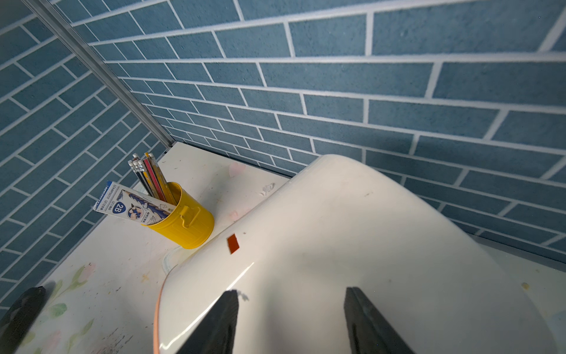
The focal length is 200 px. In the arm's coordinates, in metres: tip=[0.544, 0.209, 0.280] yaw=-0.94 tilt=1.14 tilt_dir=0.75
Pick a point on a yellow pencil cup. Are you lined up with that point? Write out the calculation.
Yellow pencil cup: at (187, 226)
Where the gripper would land if lowered vertically: (294, 303)
Offset right in the picture ≈ -0.252 m
Offset up in the picture ≈ 0.159 m
Picture right, in the arm's axes = (cos(yaw), sin(yaw)) = (cos(-0.94), sin(-0.94)) = (0.590, -0.808)
Picture up, in the arm's axes = (-sin(yaw), cos(yaw)) = (0.808, 0.590)
Move = offset right × picture right + offset up × picture up = -0.252 × (0.590, -0.808) + 0.159 × (0.808, 0.590) = (-0.020, 0.297) m
New position = tip + move = (0.544, 0.209) + (-0.020, 0.297) = (0.524, 0.506) m
Length of the move = √((-0.020)² + 0.297²) = 0.298 m
Lined up (within 0.02 m)? 0.298 ≥ 0.02, so no
